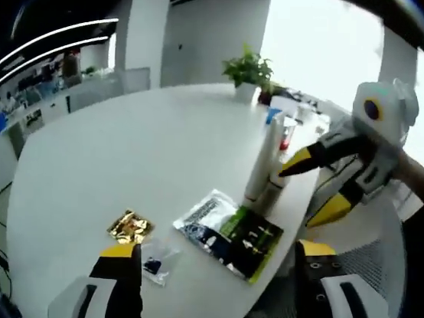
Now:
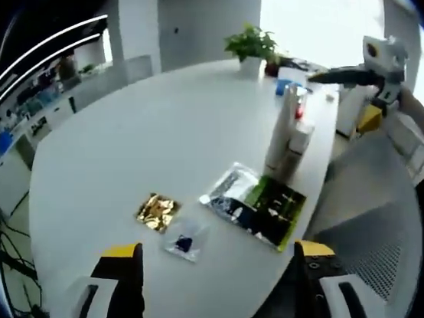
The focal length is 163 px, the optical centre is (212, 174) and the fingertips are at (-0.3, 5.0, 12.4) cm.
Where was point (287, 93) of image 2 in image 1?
[273, 123]
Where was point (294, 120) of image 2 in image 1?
[278, 152]
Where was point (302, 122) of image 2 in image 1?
[287, 154]
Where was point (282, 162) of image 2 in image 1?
[262, 194]
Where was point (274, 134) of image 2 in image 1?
[255, 165]
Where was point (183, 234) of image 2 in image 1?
[152, 257]
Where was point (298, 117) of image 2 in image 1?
[283, 149]
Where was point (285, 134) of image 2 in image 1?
[267, 166]
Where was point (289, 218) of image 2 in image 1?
[264, 251]
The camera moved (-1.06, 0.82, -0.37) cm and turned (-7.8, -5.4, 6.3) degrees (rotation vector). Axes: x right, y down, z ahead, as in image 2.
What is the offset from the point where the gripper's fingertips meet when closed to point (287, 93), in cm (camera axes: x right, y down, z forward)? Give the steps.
Same point in image 1: (273, 123)
Lens distortion: too large to triangulate
Estimated depth ≈ 16.9 cm
Right of the camera ≈ 9.4 cm
Down from the camera ≈ -10.2 cm
From the fingertips = (right, down, depth) − fingertips = (9.4, -10.2, 16.9) − (-0.3, 5.0, 12.4) = (9.7, -15.2, 4.5) cm
Between the fingers? no
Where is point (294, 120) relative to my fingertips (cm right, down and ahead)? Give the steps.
Same point in image 1: (278, 152)
Lens distortion: too large to triangulate
Estimated depth ≈ 22.1 cm
Right of the camera ≈ 12.8 cm
Down from the camera ≈ -8.5 cm
From the fingertips = (right, down, depth) − fingertips = (12.8, -8.5, 22.1) − (-0.3, 5.0, 12.4) = (13.1, -13.5, 9.7) cm
Between the fingers? no
